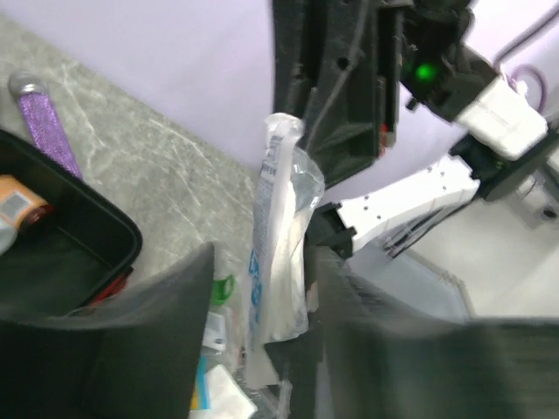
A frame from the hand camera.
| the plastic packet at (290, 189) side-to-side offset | Right: 1 cm. |
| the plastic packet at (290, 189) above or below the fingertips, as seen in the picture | Above. |
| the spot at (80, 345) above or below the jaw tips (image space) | Below. |
